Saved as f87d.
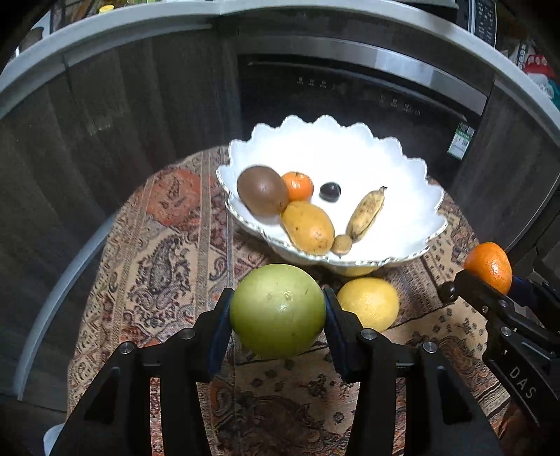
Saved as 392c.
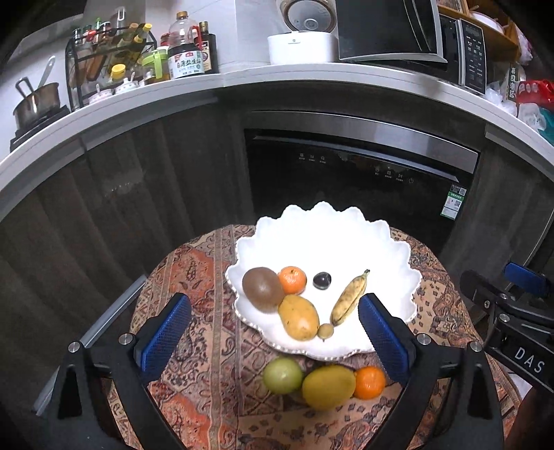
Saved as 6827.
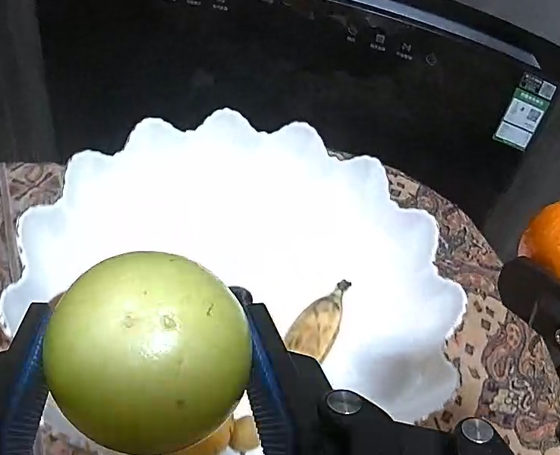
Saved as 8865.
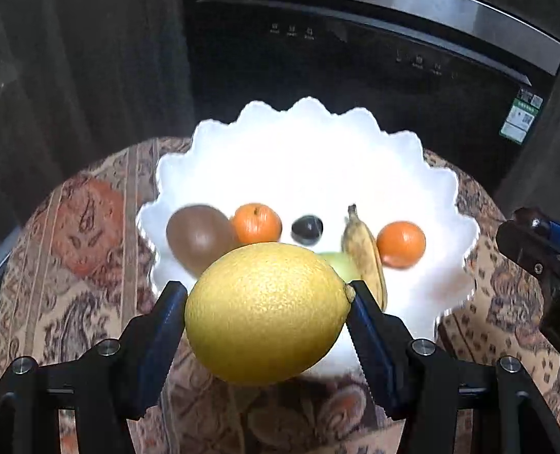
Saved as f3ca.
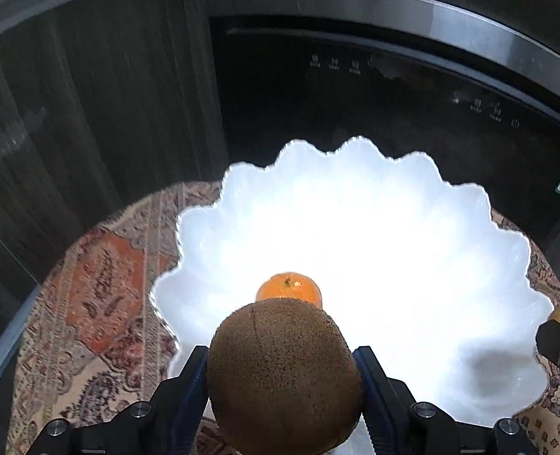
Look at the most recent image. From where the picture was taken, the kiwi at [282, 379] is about 3.1 inches away.
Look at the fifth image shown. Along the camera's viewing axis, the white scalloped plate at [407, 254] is 10.0 inches out.
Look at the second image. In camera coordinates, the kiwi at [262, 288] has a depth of 10.7 inches.
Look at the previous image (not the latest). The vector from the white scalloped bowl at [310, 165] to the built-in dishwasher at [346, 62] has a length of 7.7 inches.
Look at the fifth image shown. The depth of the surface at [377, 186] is 10.7 inches.
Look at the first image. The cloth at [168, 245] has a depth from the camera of 9.5 inches.
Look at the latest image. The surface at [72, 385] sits 7.2 inches from the camera.
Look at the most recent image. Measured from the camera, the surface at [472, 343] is 7.5 inches away.
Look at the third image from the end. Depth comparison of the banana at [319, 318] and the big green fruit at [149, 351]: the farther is the banana.
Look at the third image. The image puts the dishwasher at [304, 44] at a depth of 17.5 inches.
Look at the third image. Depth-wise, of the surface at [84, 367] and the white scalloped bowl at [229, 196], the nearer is the surface at [84, 367].
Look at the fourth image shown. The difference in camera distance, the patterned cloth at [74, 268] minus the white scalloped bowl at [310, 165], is -2.9 inches.
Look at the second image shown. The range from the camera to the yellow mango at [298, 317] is 10.1 inches.
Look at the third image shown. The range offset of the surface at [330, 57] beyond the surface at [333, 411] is 14.6 inches.
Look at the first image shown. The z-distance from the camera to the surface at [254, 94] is 18.5 inches.
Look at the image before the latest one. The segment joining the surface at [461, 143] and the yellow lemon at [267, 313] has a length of 18.3 inches.
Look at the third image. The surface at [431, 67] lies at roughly 17.0 inches from the camera.
